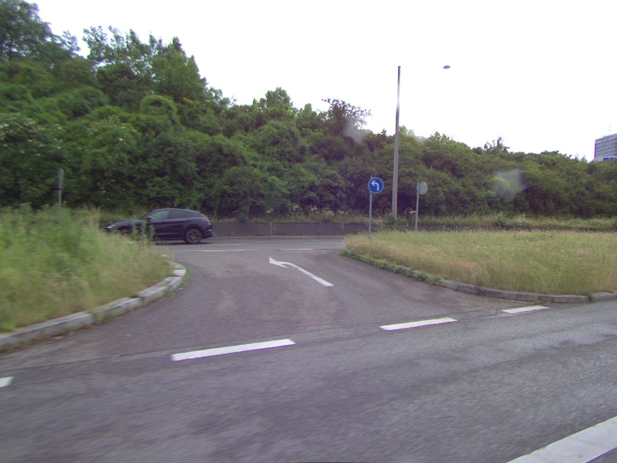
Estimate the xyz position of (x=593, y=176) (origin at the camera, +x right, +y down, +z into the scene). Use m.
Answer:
(32.90, -6.10, 41.97)

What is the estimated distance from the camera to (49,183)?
20.3m

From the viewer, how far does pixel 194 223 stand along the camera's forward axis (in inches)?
717

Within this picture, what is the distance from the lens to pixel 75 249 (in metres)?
8.14

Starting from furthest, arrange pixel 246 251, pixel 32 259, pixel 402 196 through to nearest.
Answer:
pixel 402 196 → pixel 246 251 → pixel 32 259

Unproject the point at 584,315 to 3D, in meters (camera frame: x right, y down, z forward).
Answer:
(5.13, 1.49, 6.74)

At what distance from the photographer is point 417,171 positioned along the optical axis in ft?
98.1

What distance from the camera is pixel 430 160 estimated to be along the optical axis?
34.7 meters

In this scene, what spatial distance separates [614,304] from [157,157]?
21541mm

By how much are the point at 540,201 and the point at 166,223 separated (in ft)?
114

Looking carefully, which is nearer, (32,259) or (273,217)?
(32,259)

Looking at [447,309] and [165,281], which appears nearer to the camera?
[447,309]

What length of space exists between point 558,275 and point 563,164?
3812cm

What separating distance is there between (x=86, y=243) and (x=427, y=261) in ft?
27.6

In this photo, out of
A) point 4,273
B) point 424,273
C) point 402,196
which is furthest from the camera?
point 402,196

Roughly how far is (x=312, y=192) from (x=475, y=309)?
18.8 metres

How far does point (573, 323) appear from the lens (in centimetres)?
611

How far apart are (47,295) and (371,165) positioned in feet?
78.7

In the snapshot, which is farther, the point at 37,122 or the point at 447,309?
the point at 37,122

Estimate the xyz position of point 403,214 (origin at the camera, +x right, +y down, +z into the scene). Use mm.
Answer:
(7507, -1277, 29422)

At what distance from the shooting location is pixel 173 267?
9479 mm

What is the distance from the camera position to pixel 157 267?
28.7ft

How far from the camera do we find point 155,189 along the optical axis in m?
21.8
